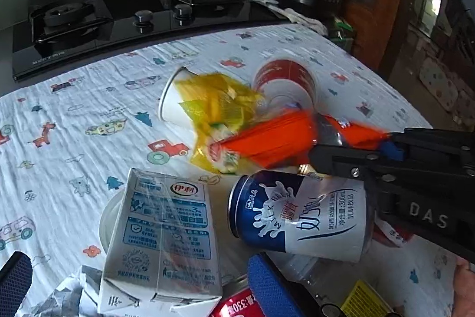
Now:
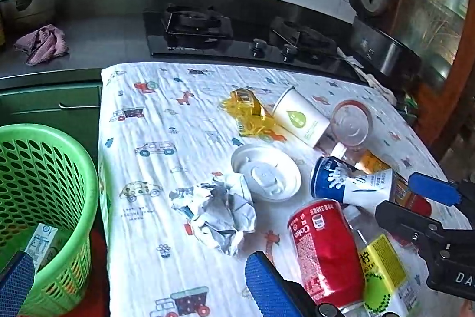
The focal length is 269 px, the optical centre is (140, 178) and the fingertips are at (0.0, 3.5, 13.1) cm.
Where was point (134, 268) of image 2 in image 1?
out of view
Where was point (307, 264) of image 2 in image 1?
out of view
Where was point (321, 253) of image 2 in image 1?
out of view
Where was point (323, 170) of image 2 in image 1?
[245, 208]
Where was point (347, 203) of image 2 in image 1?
[293, 254]
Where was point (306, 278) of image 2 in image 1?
out of view
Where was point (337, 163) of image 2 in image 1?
[265, 191]
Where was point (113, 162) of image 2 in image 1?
out of view
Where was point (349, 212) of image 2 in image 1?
[297, 265]
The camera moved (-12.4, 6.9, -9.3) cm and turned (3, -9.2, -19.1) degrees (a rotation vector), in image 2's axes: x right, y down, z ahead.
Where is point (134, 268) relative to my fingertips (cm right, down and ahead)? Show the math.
In image 1: out of view, so can't triangulate
Depth by eye ≈ 24.7 cm
Right of the camera ≈ -0.5 cm
Down from the camera ≈ 8.6 cm
Offset = (right, down, depth) − fingertips = (-0.5, 8.6, 24.7) − (0.0, 3.5, 13.1) = (-0.5, 5.1, 11.6) cm
Between the fingers? no
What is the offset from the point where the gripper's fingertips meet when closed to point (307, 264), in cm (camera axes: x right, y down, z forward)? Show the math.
In image 1: out of view, so can't triangulate
Depth by eye ≈ 20.2 cm
Right of the camera ≈ 15.3 cm
Down from the camera ≈ 7.8 cm
Offset = (right, down, depth) − fingertips = (15.3, 7.8, 20.2) − (0.0, 3.5, 13.1) = (15.3, 4.3, 7.1) cm
Between the fingers? no
